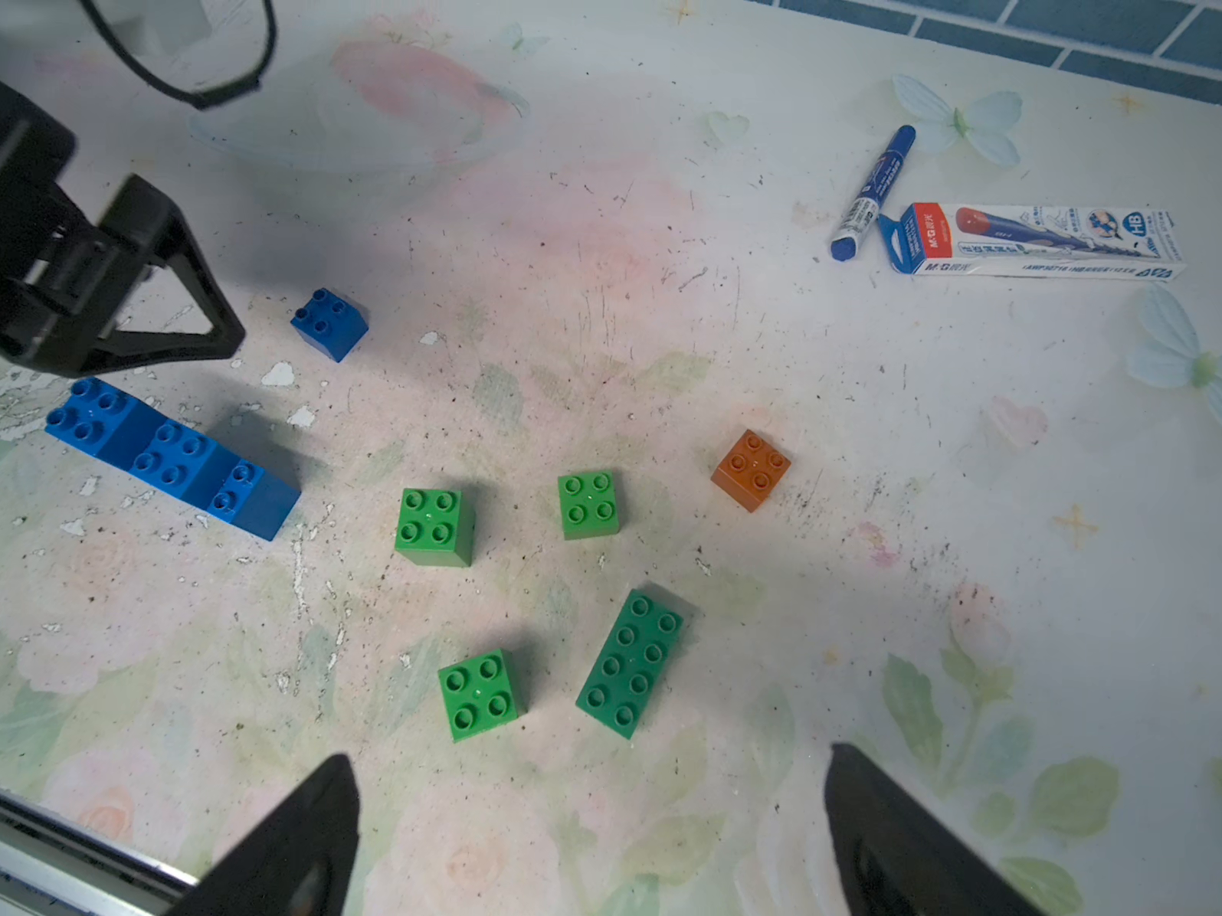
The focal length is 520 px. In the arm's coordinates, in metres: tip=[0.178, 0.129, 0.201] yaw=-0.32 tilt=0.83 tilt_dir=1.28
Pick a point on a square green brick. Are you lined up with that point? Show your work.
Square green brick: at (476, 687)
Where the gripper would land if lowered vertically: (588, 717)
Gap right in the image ≈ -0.053 m
Gap up in the image ≈ 0.013 m
Image right, in the arm's axes = (cos(yaw), sin(yaw)) = (cos(-0.32), sin(-0.32)) = (0.949, -0.315)
Image up, in the arm's axes = (-sin(yaw), cos(yaw)) = (0.315, 0.949)
Move = gap right * image right + gap up * image up = -0.053 * (0.949, -0.315) + 0.013 * (0.315, 0.949) = (-0.046, 0.029) m
Target = tip + move = (0.178, 0.129) + (-0.046, 0.029) = (0.132, 0.158) m
Distance to move = sqrt((-0.046)^2 + 0.029^2) = 0.054 m
Lined up (within 0.02 m)? 0.054 >= 0.02, so no
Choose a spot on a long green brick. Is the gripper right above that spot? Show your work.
Long green brick: at (620, 684)
Where the gripper would land if lowered vertically: (588, 717)
Gap right in the image ≈ 0.016 m
Gap up in the image ≈ 0.015 m
Image right, in the arm's axes = (cos(yaw), sin(yaw)) = (cos(-0.32), sin(-0.32)) = (0.949, -0.315)
Image up, in the arm's axes = (-sin(yaw), cos(yaw)) = (0.315, 0.949)
Move = gap right * image right + gap up * image up = 0.016 * (0.949, -0.315) + 0.015 * (0.315, 0.949) = (0.020, 0.009) m
Target = tip + move = (0.178, 0.129) + (0.020, 0.009) = (0.198, 0.138) m
Distance to move = sqrt(0.020^2 + 0.009^2) = 0.022 m
Lined up (within 0.02 m)? 0.022 >= 0.02, so no
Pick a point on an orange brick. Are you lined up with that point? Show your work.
Orange brick: at (752, 467)
Where the gripper would land if lowered vertically: (588, 717)
Gap right in the image ≈ 0.094 m
Gap up in the image ≈ 0.125 m
Image right, in the arm's axes = (cos(yaw), sin(yaw)) = (cos(-0.32), sin(-0.32)) = (0.949, -0.315)
Image up, in the arm's axes = (-sin(yaw), cos(yaw)) = (0.315, 0.949)
Move = gap right * image right + gap up * image up = 0.094 * (0.949, -0.315) + 0.125 * (0.315, 0.949) = (0.129, 0.089) m
Target = tip + move = (0.178, 0.129) + (0.129, 0.089) = (0.307, 0.218) m
Distance to move = sqrt(0.129^2 + 0.089^2) = 0.157 m
Lined up (within 0.02 m)? 0.157 >= 0.02, so no
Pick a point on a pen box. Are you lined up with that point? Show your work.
Pen box: at (1018, 240)
Where the gripper would land if lowered vertically: (588, 717)
Gap right in the image ≈ 0.294 m
Gap up in the image ≈ 0.285 m
Image right, in the arm's axes = (cos(yaw), sin(yaw)) = (cos(-0.32), sin(-0.32)) = (0.949, -0.315)
Image up, in the arm's axes = (-sin(yaw), cos(yaw)) = (0.315, 0.949)
Move = gap right * image right + gap up * image up = 0.294 * (0.949, -0.315) + 0.285 * (0.315, 0.949) = (0.369, 0.178) m
Target = tip + move = (0.178, 0.129) + (0.369, 0.178) = (0.547, 0.307) m
Distance to move = sqrt(0.369^2 + 0.178^2) = 0.410 m
Lined up (within 0.02 m)? 0.410 >= 0.02, so no
